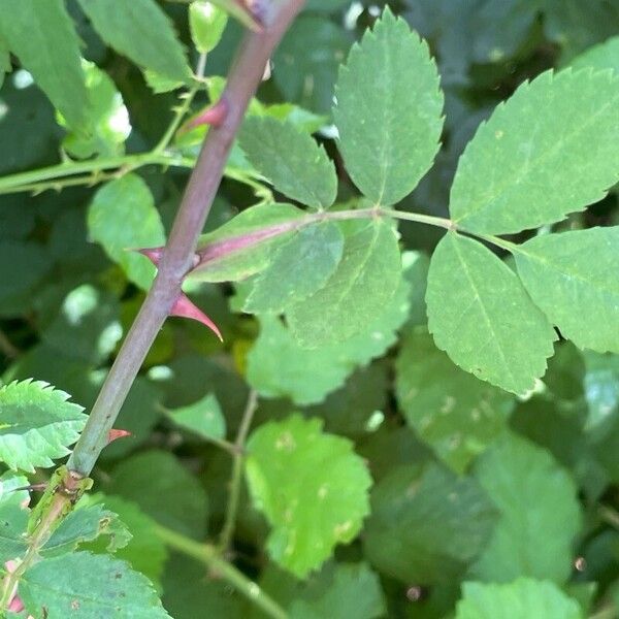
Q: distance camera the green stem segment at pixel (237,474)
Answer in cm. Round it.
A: 26
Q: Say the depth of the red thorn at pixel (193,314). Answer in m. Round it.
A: 0.15
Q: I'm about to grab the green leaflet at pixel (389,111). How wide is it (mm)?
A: 15
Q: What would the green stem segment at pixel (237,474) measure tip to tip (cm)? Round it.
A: 4
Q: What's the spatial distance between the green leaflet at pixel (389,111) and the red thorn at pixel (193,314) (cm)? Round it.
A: 4
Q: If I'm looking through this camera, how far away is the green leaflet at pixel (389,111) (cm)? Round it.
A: 17
